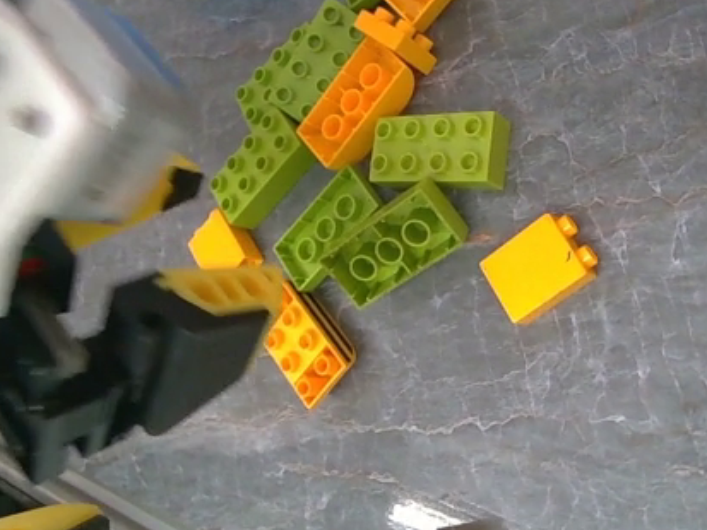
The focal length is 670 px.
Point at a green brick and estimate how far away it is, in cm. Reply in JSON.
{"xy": [420, 228], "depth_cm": 31.1}
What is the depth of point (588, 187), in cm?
28.9
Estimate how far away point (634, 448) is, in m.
0.269
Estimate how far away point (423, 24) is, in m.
0.326
